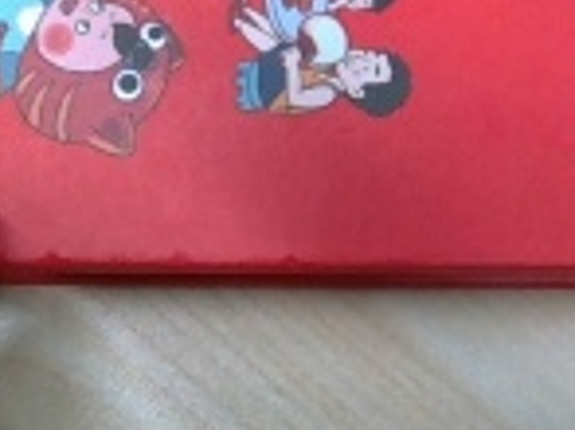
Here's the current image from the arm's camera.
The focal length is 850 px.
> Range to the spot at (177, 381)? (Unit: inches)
4
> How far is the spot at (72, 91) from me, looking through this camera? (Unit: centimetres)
9
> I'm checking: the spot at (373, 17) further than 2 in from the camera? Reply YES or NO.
YES
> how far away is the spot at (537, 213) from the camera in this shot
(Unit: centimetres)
9
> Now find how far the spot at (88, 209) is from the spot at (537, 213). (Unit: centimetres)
5
